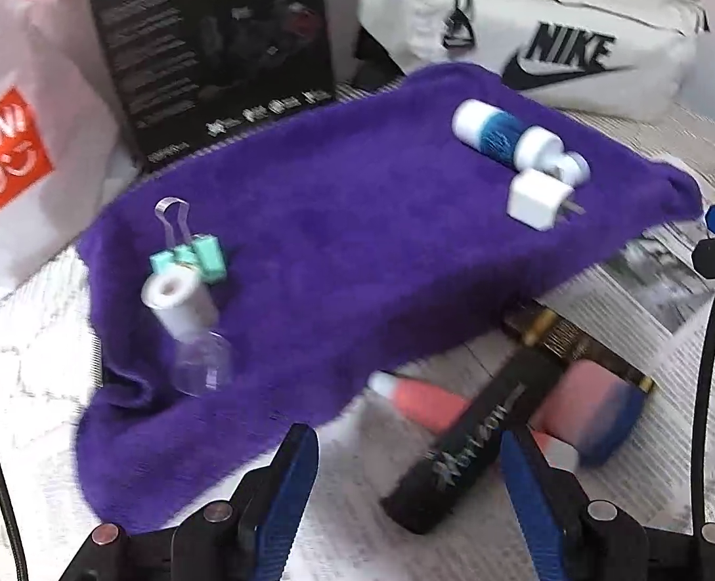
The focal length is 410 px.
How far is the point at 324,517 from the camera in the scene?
135 millimetres

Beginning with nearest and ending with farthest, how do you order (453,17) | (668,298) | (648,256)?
(668,298), (648,256), (453,17)

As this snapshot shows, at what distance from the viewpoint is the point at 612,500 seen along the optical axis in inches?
4.57

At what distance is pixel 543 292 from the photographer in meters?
0.187

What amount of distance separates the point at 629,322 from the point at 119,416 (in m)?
0.240

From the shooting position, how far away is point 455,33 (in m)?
0.300

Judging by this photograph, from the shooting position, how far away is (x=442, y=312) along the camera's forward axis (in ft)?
0.519

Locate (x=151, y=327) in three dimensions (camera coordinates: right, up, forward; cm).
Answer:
(-11.5, -1.8, 20.2)

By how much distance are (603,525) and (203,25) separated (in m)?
0.408

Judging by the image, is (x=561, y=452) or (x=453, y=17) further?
(x=453, y=17)

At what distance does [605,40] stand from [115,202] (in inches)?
17.34

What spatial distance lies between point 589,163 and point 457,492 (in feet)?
0.789

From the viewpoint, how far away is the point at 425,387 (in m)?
0.155

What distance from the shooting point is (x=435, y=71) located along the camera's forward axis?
1.064ft

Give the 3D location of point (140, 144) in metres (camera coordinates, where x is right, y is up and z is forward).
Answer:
(-0.212, 0.144, 0.332)

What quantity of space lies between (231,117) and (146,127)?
85 mm

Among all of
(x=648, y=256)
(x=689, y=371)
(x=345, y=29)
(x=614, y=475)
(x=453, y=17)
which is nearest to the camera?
(x=614, y=475)

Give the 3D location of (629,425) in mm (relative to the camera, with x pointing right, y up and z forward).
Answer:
(99, -48, 117)

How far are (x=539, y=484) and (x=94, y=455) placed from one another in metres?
0.155

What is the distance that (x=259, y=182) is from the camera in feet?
0.934

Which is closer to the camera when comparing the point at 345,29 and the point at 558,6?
the point at 558,6

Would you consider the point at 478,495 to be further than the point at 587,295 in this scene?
No

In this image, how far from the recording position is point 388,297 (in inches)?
7.74
